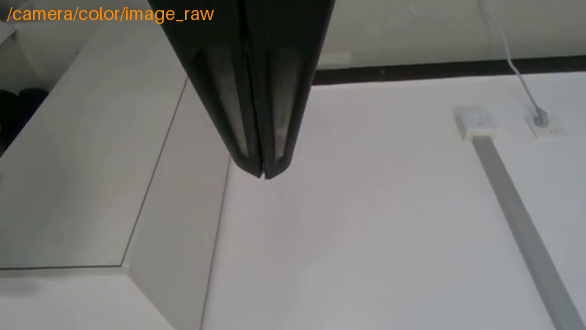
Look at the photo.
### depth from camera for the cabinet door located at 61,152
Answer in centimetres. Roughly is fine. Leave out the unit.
56

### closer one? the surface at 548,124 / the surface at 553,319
surface at 553,319

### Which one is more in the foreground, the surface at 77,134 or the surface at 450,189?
surface at 77,134

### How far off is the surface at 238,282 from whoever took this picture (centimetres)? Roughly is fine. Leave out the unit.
73

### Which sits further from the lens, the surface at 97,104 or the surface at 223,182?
surface at 223,182

